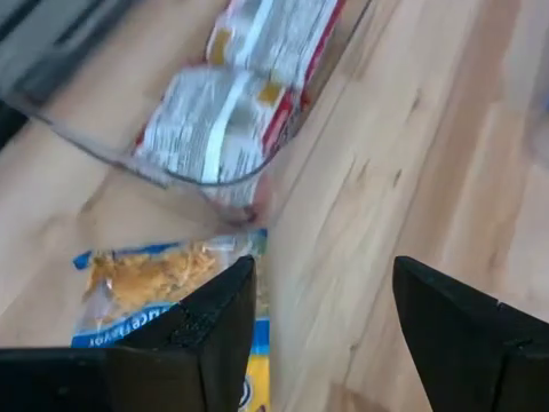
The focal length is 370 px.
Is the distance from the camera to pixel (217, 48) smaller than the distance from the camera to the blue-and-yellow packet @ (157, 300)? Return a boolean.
False
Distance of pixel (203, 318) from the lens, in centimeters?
6.8 centimeters
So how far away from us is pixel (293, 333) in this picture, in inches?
10.1 inches
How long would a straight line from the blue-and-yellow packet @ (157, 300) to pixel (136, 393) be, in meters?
0.211 meters
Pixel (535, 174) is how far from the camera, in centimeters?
29.0 centimeters
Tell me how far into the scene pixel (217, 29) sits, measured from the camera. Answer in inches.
13.5 inches
